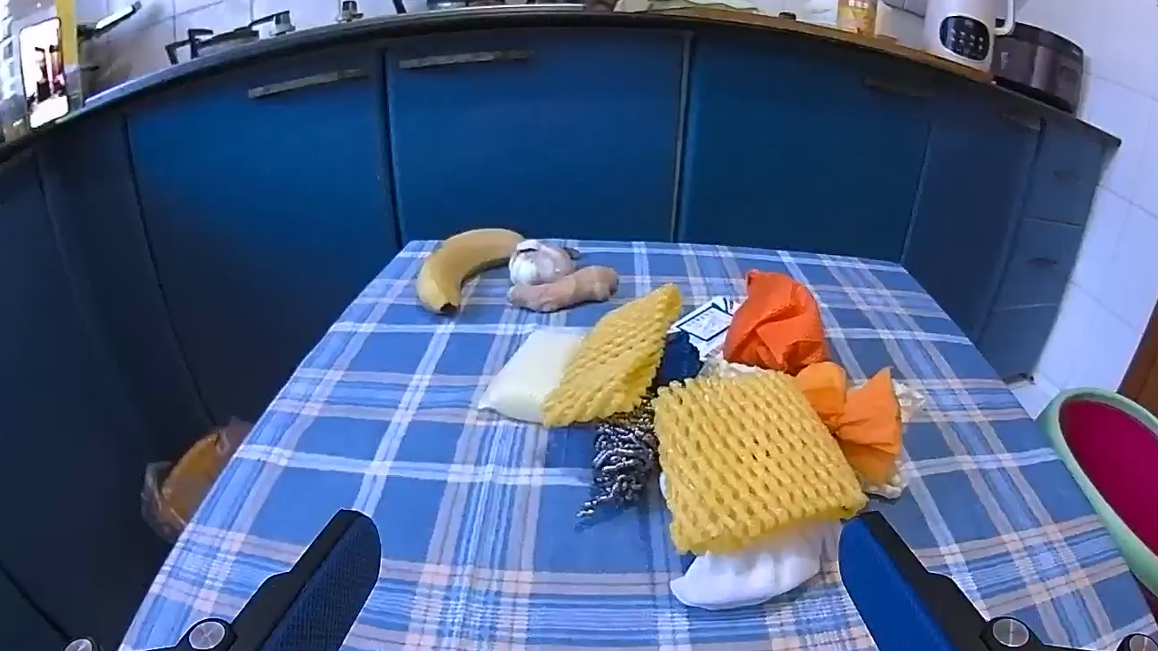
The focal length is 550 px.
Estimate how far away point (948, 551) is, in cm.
23.9
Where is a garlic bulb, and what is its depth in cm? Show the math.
Position in the image: (535, 260)
Endpoints: (509, 261), (575, 261)
Apparent size = 575 - 509 = 66 px
Real size: about 5.6 cm
Distance = focal length * real size / apparent size = 550 * 5.6 / 66 = 46.7 cm
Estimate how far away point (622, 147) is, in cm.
67.9
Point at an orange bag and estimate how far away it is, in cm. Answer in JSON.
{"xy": [777, 329], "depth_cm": 33.0}
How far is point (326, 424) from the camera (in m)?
0.308
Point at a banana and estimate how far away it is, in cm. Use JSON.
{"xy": [466, 252], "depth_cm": 47.1}
